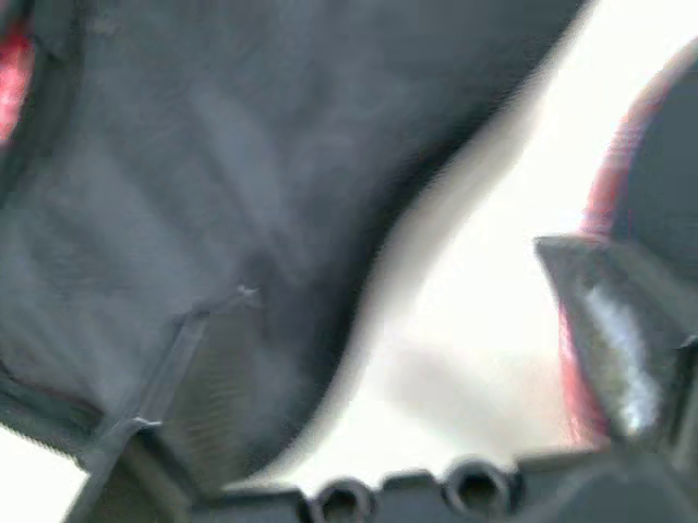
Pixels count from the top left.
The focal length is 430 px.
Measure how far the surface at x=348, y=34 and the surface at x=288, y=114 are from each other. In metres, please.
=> 0.030 m.
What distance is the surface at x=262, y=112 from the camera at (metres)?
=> 0.133 m.
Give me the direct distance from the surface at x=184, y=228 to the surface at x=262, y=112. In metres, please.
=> 0.044 m.
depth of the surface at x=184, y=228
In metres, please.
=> 0.137 m.
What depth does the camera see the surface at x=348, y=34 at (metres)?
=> 0.129 m.
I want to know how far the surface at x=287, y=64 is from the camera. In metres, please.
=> 0.131 m.
